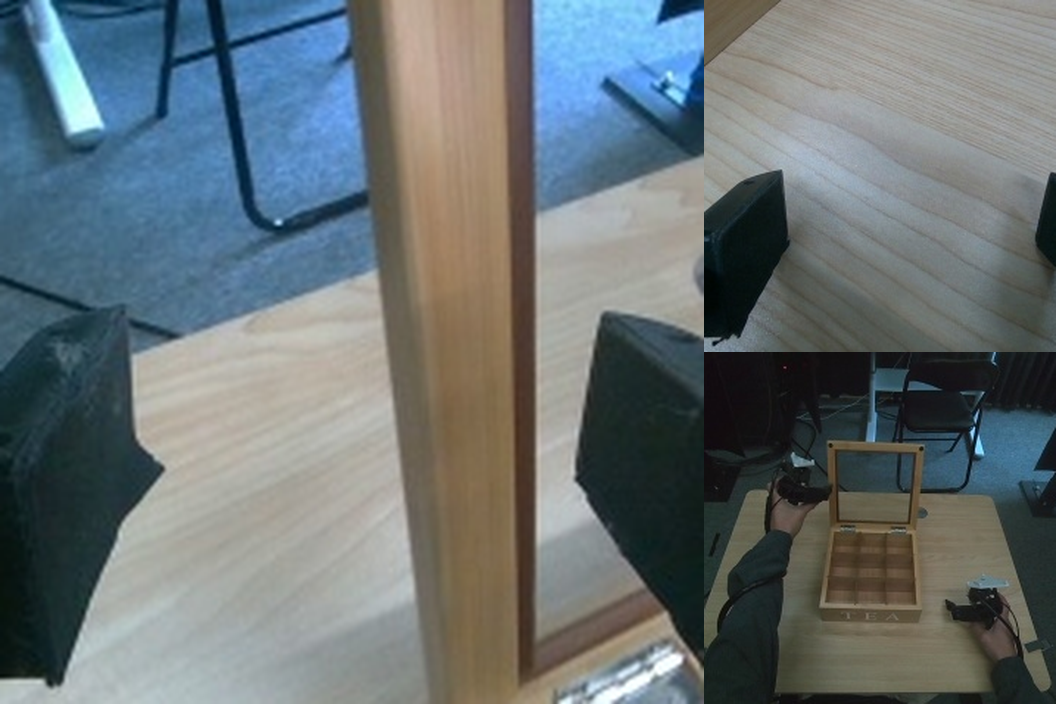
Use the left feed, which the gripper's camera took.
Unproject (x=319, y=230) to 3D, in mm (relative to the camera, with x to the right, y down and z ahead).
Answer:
(-54, -193, 1232)

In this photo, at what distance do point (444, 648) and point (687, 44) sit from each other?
167.0cm

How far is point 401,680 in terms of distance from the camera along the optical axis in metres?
0.270

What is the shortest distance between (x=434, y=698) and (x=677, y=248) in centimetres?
29.5

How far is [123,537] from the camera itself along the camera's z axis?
0.968 feet

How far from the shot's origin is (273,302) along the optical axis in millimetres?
1141

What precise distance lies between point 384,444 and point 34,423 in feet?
0.855

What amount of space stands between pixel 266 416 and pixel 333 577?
7.7cm

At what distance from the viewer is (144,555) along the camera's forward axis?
11.45 inches

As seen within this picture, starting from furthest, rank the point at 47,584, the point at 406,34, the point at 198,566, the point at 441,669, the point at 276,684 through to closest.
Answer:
the point at 198,566, the point at 276,684, the point at 441,669, the point at 406,34, the point at 47,584

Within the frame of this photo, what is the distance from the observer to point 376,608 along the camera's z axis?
28.4 centimetres

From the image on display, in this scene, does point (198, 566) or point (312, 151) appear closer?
point (198, 566)

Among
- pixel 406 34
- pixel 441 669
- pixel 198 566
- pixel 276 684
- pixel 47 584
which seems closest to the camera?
pixel 47 584

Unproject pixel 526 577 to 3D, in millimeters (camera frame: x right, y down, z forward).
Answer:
(36, 47, 167)

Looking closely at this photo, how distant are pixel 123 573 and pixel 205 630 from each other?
0.039m

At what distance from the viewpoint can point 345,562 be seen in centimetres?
29.5

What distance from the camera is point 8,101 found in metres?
1.414

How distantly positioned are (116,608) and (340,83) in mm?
1341

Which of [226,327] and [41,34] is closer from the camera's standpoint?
[226,327]

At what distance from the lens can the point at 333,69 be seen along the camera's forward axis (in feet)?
4.920

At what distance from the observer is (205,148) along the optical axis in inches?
52.97

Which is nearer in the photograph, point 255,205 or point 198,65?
point 255,205

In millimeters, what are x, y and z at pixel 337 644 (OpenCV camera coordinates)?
(-6, 103, 275)
